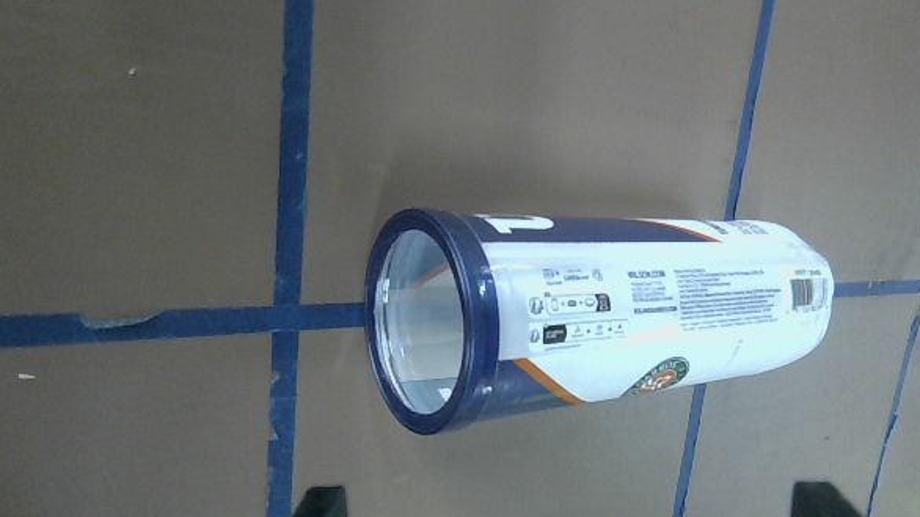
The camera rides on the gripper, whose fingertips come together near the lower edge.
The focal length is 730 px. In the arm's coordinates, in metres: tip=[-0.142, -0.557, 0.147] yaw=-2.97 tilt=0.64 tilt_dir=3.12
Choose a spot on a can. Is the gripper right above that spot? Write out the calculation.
Can: pixel (500, 315)
Where the gripper would land: (320, 326)
Error right in the picture ≈ 0.033 m
Error up in the picture ≈ 0.016 m
Picture right, in the arm's axes = (cos(yaw), sin(yaw)) = (cos(-2.97), sin(-2.97)) = (-0.985, -0.171)
Picture up, in the arm's axes = (-sin(yaw), cos(yaw)) = (0.171, -0.985)
Move = error right × picture right + error up × picture up = 0.033 × (-0.985, -0.171) + 0.016 × (0.171, -0.985) = (-0.030, -0.021) m
Goal = tip + move = (-0.142, -0.557) + (-0.030, -0.021) = (-0.172, -0.578) m
Length of the move = √((-0.030)² + (-0.021)²) = 0.037 m
Lined up (within 0.02 m)? 0.037 ≥ 0.02, so no
